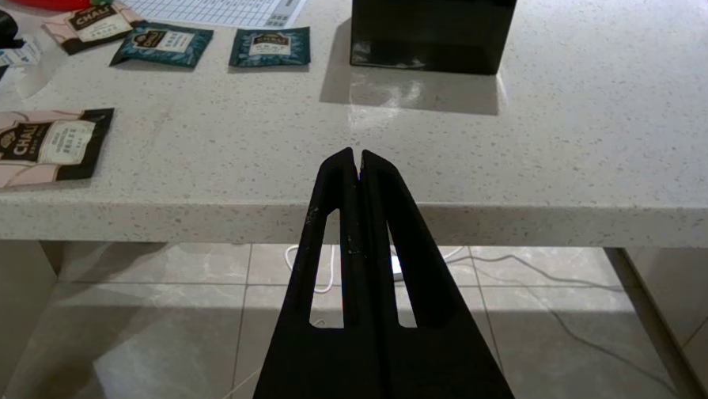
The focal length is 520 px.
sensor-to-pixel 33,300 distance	1.2 m
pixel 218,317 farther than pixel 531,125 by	0.9 m
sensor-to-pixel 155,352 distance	1.2 m
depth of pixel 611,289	1.4 m
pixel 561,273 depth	1.5 m
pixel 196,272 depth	1.4 m
